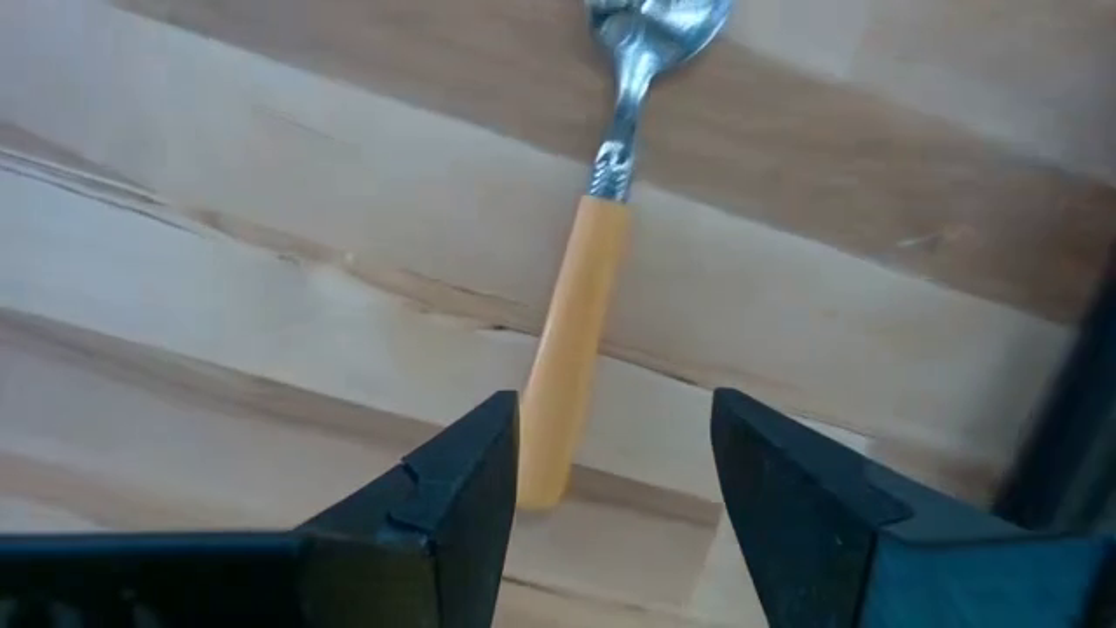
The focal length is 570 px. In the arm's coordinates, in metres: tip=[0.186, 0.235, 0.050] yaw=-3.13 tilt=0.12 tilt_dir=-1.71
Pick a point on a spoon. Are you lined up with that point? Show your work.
Spoon: pixel (572, 332)
Going straight down, the gripper lands at: (600, 325)
Gap right in the picture ≈ -0.008 m
Gap up in the picture ≈ -0.002 m
Picture right, in the arm's axes = (cos(yaw), sin(yaw)) = (cos(-3.13), sin(-3.13)) = (-1.000, -0.012)
Picture up, in the arm's axes = (-sin(yaw), cos(yaw)) = (0.012, -1.000)
Move = gap right × picture right + gap up × picture up = -0.008 × (-1.000, -0.012) + (-0.002) × (0.012, -1.000) = (0.008, 0.002) m
Goal = tip + move = (0.186, 0.235) + (0.008, 0.002) = (0.194, 0.237) m
Distance to move = √(0.008² + 0.002²) = 0.008 m
Lined up (within 0.02 m)? 0.008 < 0.02, so yes
